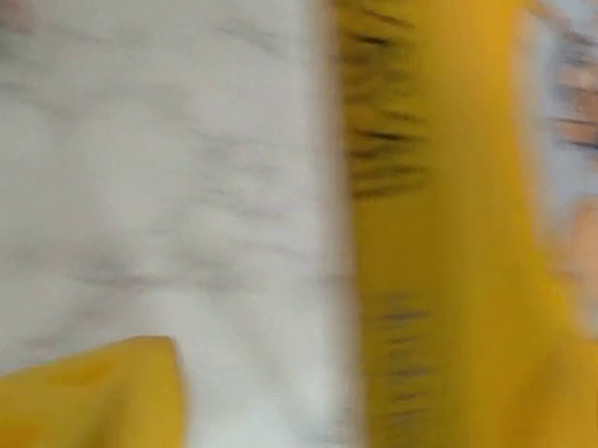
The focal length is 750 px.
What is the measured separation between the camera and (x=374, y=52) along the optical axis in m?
0.07

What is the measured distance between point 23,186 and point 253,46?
0.19 metres

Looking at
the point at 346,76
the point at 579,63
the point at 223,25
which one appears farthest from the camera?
the point at 223,25

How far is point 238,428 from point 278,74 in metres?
0.22

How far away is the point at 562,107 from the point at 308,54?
447mm

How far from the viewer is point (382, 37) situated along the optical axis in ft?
0.23

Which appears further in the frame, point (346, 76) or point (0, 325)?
point (0, 325)

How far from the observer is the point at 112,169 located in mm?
369

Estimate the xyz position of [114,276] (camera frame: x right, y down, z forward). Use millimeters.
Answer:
(-85, 23, 364)

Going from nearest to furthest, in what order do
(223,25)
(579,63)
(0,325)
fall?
1. (579,63)
2. (0,325)
3. (223,25)

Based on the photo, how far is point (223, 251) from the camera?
427mm

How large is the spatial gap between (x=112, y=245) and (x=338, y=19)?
0.31m

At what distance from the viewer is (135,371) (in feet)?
0.28

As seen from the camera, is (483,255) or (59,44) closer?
(483,255)

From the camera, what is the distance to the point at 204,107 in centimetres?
42.8

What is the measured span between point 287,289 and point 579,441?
0.39 m

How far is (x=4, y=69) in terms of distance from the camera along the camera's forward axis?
12.85 inches

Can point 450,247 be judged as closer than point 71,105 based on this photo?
Yes

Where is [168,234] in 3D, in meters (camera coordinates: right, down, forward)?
(-0.066, 0.004, 0.394)

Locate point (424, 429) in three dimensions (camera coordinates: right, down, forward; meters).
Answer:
(0.012, 0.020, 0.073)

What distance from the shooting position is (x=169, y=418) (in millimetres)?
97

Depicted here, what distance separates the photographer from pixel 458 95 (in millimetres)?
75
